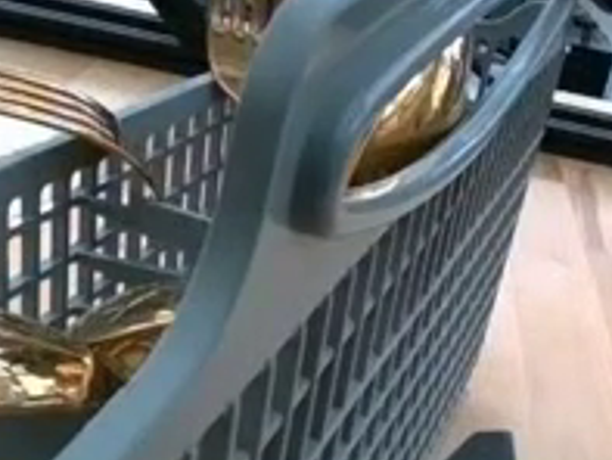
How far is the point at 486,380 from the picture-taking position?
1.333ft

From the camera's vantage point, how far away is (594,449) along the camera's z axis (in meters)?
0.374

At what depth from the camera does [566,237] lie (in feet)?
1.828

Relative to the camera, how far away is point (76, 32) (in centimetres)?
73.7

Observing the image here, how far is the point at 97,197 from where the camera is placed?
0.298 m

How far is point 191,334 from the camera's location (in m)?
0.114
